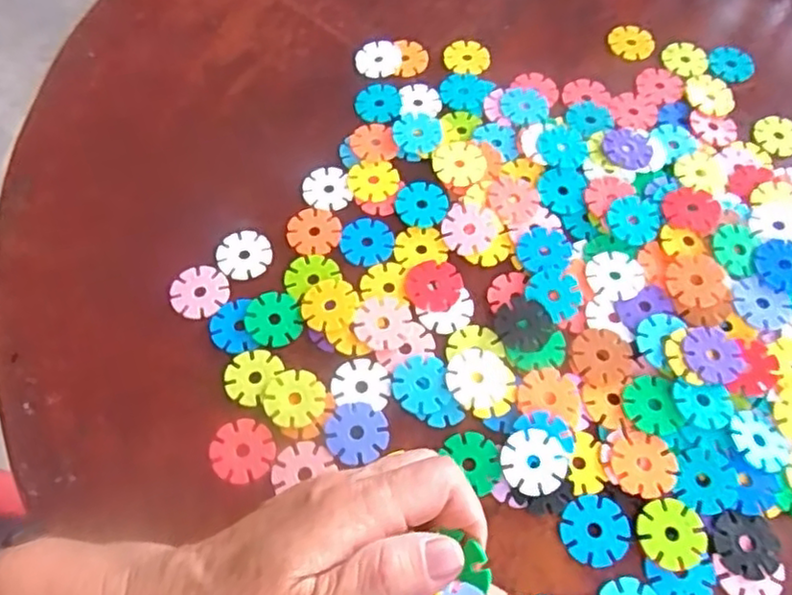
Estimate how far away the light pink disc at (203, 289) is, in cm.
36.9
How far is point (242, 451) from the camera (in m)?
0.33
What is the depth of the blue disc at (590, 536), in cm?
31.5
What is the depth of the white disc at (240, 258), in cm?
38.2
